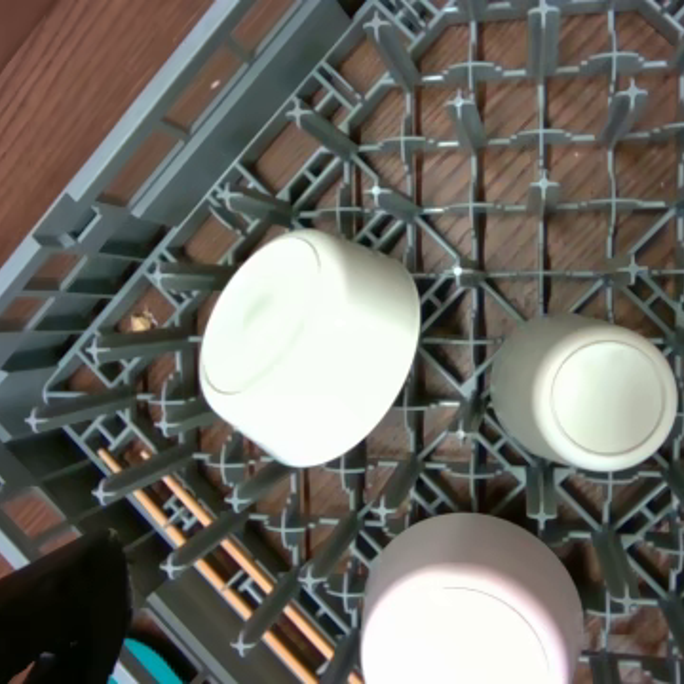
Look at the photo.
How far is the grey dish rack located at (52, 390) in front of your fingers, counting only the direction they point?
280 mm

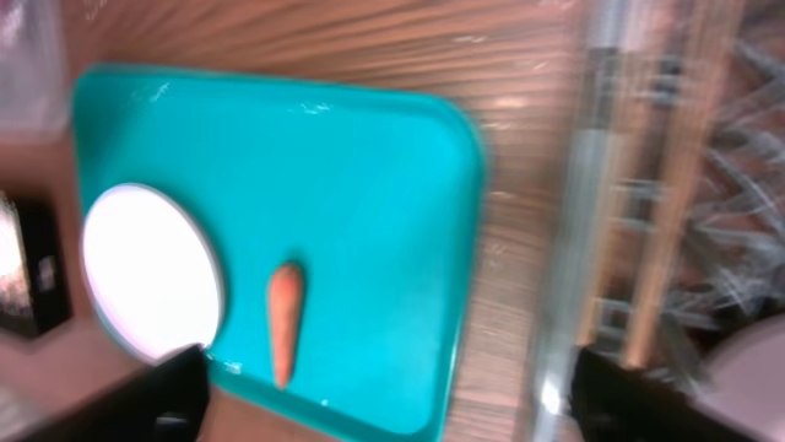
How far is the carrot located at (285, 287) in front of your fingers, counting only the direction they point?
204 mm

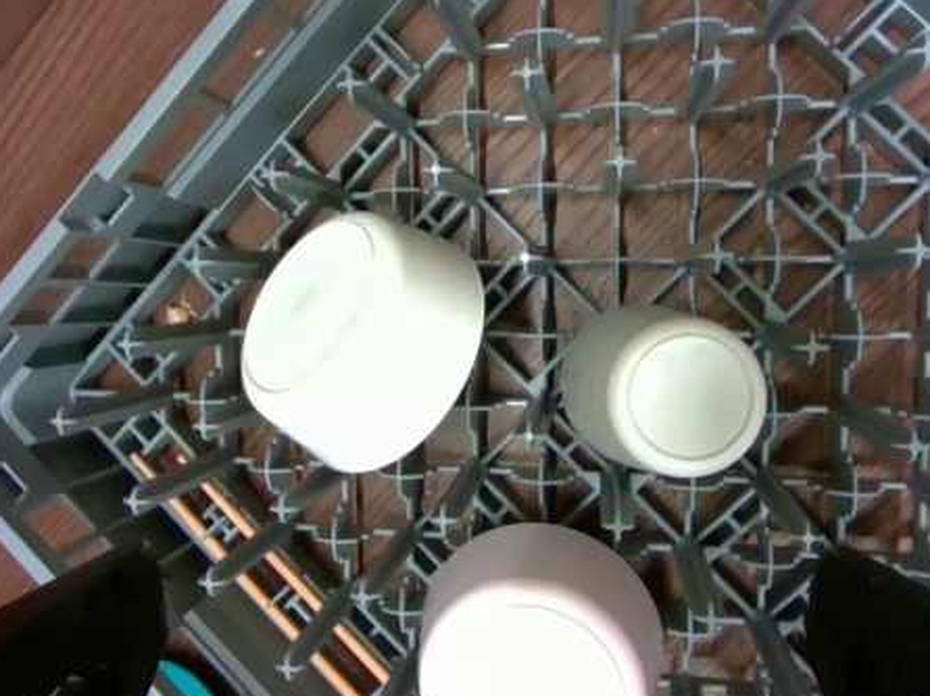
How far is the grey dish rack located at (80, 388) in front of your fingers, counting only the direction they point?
280 mm

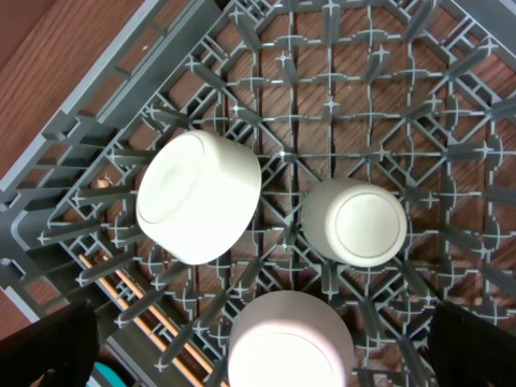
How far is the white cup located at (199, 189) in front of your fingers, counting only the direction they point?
167 mm

